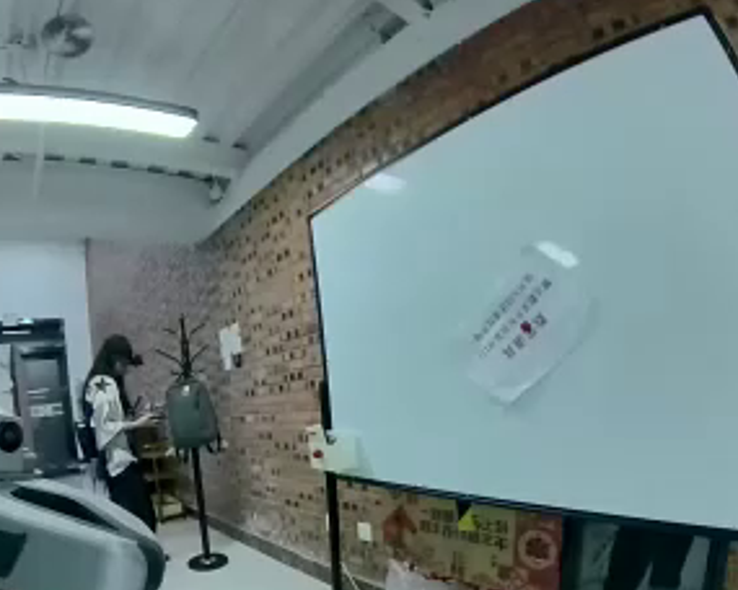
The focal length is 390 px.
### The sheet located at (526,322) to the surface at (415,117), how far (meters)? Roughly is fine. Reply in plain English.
I'd say 1.3 metres.

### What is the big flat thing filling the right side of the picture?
A whiteboard

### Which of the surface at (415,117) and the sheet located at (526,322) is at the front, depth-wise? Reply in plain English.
The sheet located at (526,322) is the nearer one.

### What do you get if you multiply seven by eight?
Fifty-six

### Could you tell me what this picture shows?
It shows a tilted view of a room with a large whiteboard by a brick-patterned wall, and a person in a cap standing near a coat rack with a backpack hanging on it.

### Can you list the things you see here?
There is a whiteboard with a paper on it, a brick-patterned wall, a coat rack with a backpack, a person in a cap, a ceiling light and a fan.

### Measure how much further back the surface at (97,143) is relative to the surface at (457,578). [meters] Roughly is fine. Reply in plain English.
It's 1.1 metres farther away.

